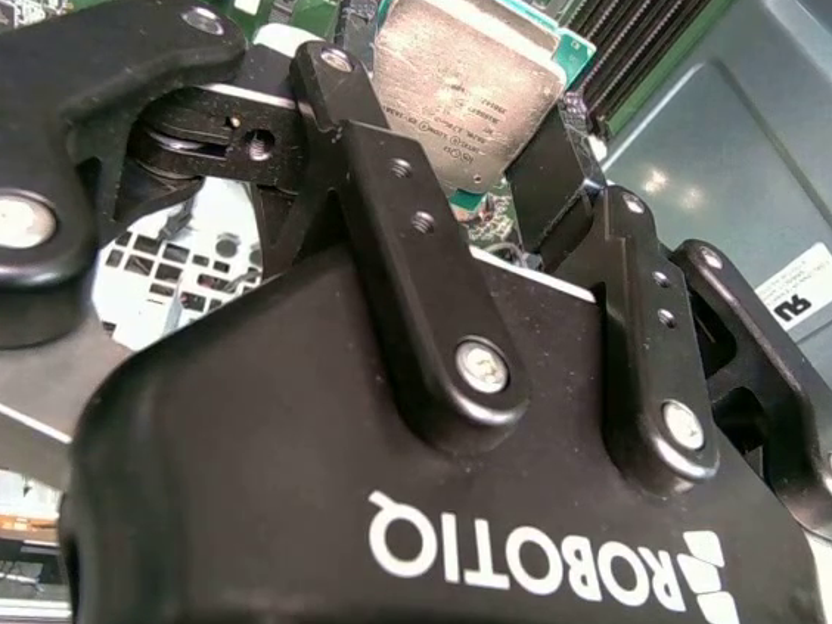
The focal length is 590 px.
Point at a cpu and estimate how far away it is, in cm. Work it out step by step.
Pixel: (466, 61)
Edge pixels: (377, 30), (536, 130)
Size in the image = √((536 − 377)² + (130 − 30)²) = 188 px
Physical size ≈ 4.8 cm
Depth = focal length × physical size / size in the image = 590 × 4.8 / 188 = 15.1 cm
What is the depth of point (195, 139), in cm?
10.8
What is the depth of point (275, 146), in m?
0.115
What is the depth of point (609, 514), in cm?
7.3
